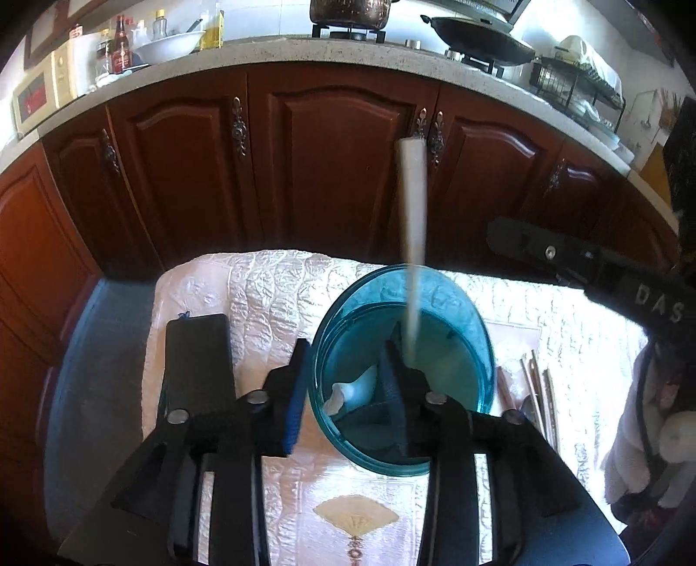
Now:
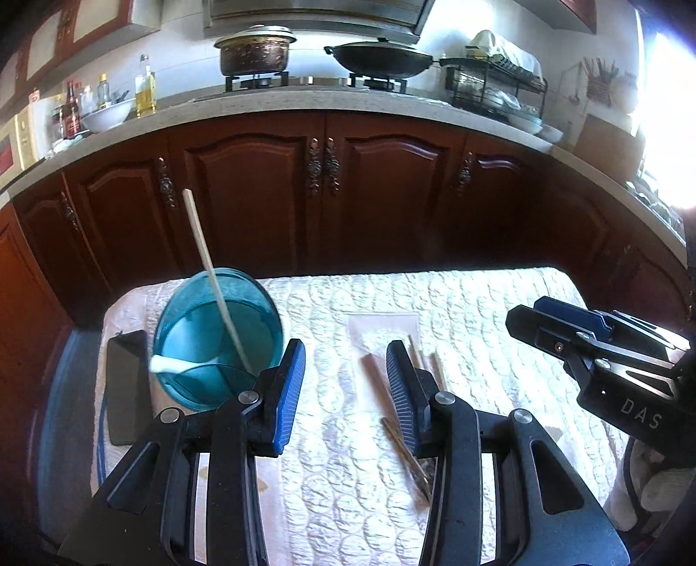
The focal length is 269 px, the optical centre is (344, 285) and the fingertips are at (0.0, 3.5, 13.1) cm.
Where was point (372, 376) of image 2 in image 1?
[501, 390]
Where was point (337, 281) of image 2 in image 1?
[480, 284]
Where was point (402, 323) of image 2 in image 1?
[528, 337]
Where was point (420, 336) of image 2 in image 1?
[538, 351]
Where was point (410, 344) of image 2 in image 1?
[532, 359]
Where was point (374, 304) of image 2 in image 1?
[509, 314]
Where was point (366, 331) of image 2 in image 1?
[499, 342]
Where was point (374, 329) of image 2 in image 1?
[505, 340]
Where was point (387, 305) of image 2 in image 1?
[519, 316]
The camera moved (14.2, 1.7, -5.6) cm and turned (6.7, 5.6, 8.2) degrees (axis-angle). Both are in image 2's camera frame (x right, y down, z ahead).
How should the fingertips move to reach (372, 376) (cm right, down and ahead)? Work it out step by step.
In image 1: (501, 390)
Lens distortion: too large to triangulate
Depth ≈ 31.6 cm
Right of the camera ≈ 3.5 cm
Down from the camera ≈ 11.2 cm
From the fingertips = (right, down, depth) - fingertips = (3.5, 11.2, 31.6) - (0.0, 3.5, 13.1) = (3.5, 7.7, 18.5) cm
Between the fingers? no
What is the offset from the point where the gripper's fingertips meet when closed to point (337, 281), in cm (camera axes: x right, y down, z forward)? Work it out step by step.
In image 1: (480, 284)
Lens distortion: too large to triangulate
Depth ≈ 36.2 cm
Right of the camera = (x - centre x) · depth / focal length = (337 - 344) · 36.2 / 269 = -0.9 cm
Down from the camera = (y - centre y) · depth / focal length = (281 - 285) · 36.2 / 269 = -0.5 cm
From the fingertips = (right, down, depth) - fingertips = (-0.9, -0.5, 36.2) - (0.0, 3.5, 13.1) = (-0.9, -4.0, 23.1) cm
Between the fingers? no
